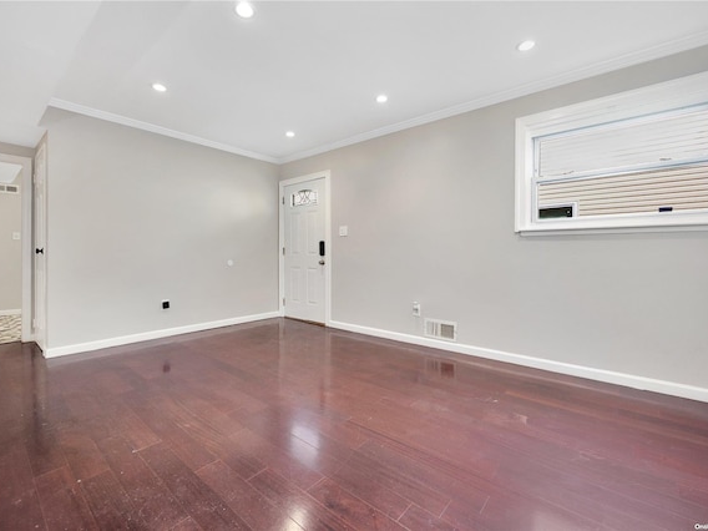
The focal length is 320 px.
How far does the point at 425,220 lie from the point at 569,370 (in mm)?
1954

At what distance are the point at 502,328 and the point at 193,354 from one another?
124 inches

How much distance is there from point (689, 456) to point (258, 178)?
5157 millimetres

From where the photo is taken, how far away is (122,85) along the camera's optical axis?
2817 millimetres

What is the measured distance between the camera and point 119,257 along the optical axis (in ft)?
11.7

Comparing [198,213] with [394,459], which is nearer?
[394,459]

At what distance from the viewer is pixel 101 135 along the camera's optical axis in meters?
3.40

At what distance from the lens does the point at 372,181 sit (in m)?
4.15

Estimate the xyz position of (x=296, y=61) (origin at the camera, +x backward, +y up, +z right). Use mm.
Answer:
(-2548, 1625, -468)

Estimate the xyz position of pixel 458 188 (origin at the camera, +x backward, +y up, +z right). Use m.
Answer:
(-3.45, 0.81, 1.09)

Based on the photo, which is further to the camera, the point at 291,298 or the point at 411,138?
the point at 291,298

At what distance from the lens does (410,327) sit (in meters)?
3.83

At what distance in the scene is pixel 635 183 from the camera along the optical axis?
8.70 feet

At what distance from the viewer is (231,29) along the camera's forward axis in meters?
2.15

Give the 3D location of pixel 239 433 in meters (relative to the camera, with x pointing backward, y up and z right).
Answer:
(-1.89, -1.00, -0.68)

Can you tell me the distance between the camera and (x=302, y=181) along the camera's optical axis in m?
4.91

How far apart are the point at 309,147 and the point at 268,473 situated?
416 cm

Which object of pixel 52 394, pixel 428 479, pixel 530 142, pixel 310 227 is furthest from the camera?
pixel 310 227

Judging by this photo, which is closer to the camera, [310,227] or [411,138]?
[411,138]

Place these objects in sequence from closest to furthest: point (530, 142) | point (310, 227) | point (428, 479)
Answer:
point (428, 479)
point (530, 142)
point (310, 227)

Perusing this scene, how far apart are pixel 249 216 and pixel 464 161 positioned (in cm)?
315

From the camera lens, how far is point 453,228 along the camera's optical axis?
349 centimetres

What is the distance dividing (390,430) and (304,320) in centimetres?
319
